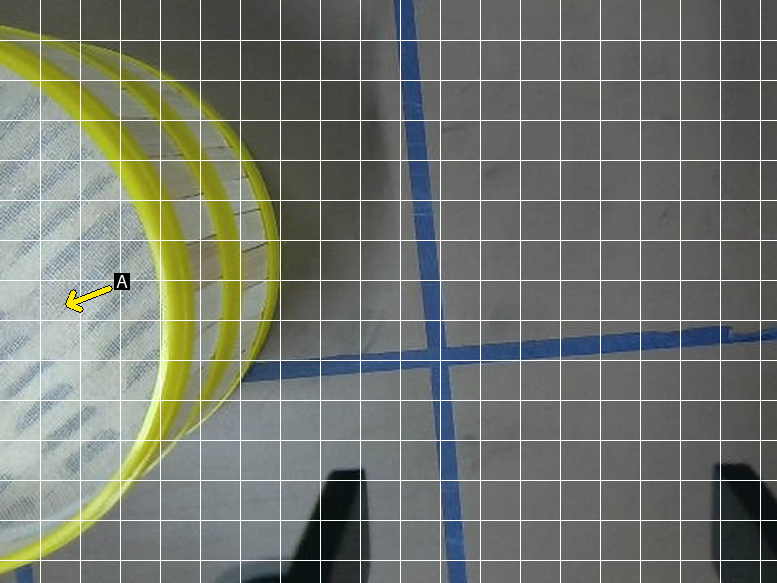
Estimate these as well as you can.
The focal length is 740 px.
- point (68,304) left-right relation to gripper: Left
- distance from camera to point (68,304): 30.1 cm
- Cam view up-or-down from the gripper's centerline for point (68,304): Up
